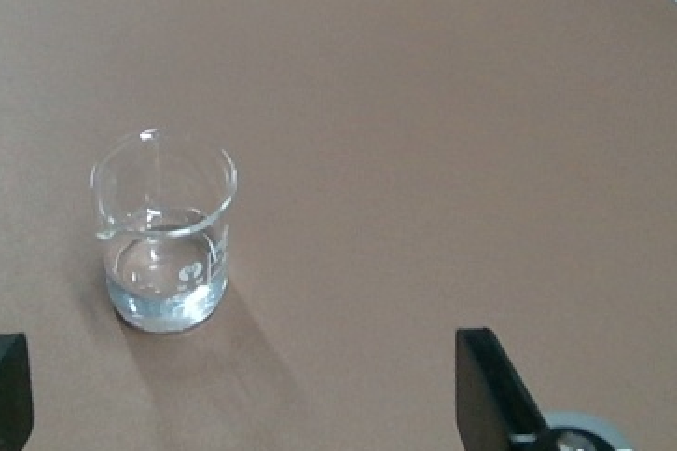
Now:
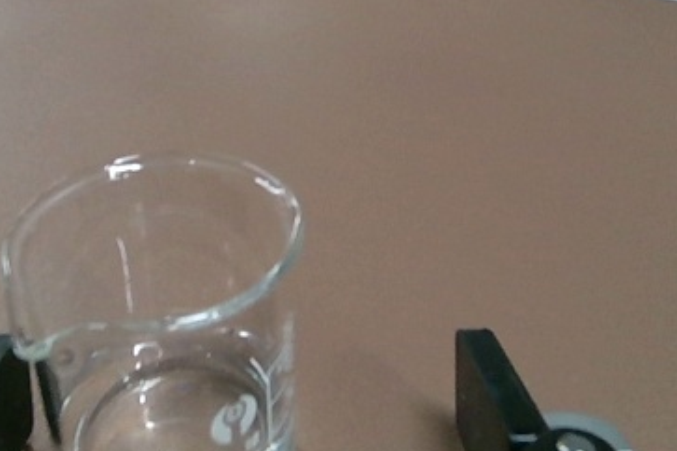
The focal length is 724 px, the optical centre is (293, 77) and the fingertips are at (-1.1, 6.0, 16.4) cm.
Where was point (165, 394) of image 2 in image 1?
[162, 245]
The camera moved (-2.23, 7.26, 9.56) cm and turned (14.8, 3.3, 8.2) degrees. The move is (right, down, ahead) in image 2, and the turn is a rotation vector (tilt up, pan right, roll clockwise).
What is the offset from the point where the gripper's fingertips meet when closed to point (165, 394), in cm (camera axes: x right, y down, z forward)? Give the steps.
Match in image 1: (162, 245)
Lens distortion: small
With the camera's turn undone = (162, 245) rotated by (-14.8, -3.3, -8.2) degrees = (145, 486)
Shift in y = 486 - 394 = 92 px
Pixels from centre = 486 - 77 = 409 px
Depth = (focal length × move down - pixels from centre × move ahead) / shift = (724 × 7.26 - 409 × 9.56) / 92 = (5256.24 - 3910.04) / 92 = 1346.2 / 92 = 14.6 cm
Right of the camera = (x - centre x) × depth / focal length = (165 - 293) × 14.6 / 724 = -2.6 cm
Down from the camera = (y - centre y) × depth / focal length = (394 - 77) × 14.6 / 724 = 6.4 cm
Offset = (right, down, depth) - fingertips = (-2.6, 6.4, 14.6) - (-1.1, 6.0, 16.4) = (-1.5, 0.4, -1.8) cm
Between the fingers? yes
